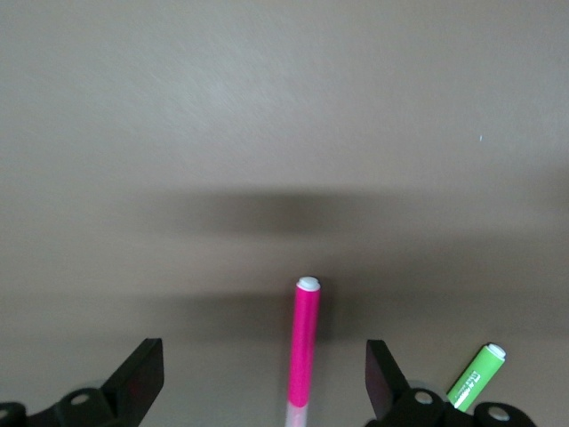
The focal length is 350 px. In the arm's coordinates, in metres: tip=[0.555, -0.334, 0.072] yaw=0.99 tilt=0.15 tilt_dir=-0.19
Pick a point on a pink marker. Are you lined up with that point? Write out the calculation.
Pink marker: pixel (307, 297)
Going straight down, the gripper lands at: (265, 281)
Error right in the image ≈ 0.028 m
Error up in the image ≈ -0.009 m
Image right, in the arm's axes = (cos(yaw), sin(yaw)) = (cos(0.99), sin(0.99)) = (0.549, 0.836)
Image up, in the arm's axes = (-sin(yaw), cos(yaw)) = (-0.836, 0.549)
Move = error right · image right + error up · image up = 0.028 · (0.549, 0.836) + (-0.009) · (-0.836, 0.549) = (0.023, 0.018) m
New position = tip + move = (0.555, -0.334) + (0.023, 0.018) = (0.578, -0.316) m
Distance to move = √(0.023² + 0.018²) = 0.029 m
Lined up (within 0.02 m)? 0.029 ≥ 0.02, so no
